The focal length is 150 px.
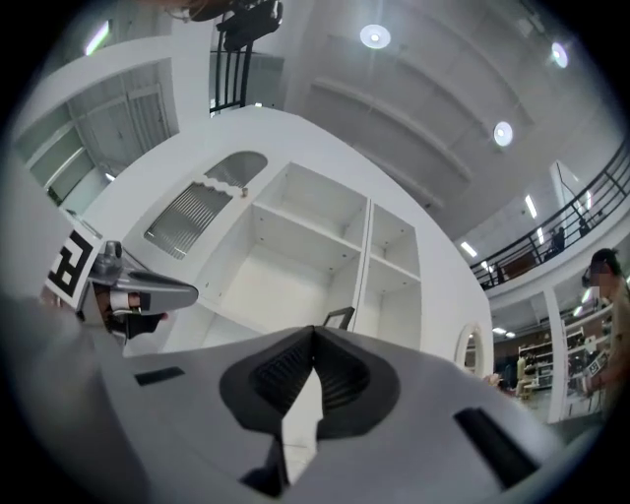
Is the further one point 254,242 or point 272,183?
point 254,242

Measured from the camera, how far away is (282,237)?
0.533 metres

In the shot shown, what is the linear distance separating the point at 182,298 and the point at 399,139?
13.296ft

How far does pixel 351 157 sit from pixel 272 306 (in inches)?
60.09

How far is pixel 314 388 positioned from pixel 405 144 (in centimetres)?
413.0

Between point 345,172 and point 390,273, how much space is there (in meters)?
0.954

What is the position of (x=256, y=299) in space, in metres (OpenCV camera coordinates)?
(-0.226, 0.185, 0.525)

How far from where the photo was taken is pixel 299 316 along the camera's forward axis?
1.790 ft

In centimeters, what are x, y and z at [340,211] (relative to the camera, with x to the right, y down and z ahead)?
(12.2, -20.2, 73.5)

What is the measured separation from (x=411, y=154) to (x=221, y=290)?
4107 mm

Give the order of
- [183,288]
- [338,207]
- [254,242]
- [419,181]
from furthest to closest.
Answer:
[419,181], [338,207], [254,242], [183,288]

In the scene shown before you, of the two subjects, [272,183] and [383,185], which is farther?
[383,185]

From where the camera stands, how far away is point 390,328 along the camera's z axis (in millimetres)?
536

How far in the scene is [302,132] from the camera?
132.3 centimetres

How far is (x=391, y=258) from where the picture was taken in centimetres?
74.6

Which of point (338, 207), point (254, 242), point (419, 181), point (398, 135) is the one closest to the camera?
point (254, 242)

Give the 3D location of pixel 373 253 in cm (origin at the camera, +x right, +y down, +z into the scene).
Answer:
(31.9, 1.4, 79.5)

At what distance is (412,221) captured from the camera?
3.788ft

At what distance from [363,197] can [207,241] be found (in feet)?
2.035

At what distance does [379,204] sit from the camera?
0.637 m

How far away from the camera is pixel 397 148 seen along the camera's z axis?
8.992 feet

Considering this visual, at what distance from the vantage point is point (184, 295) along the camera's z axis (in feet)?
0.498

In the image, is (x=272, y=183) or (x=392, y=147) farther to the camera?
(x=392, y=147)
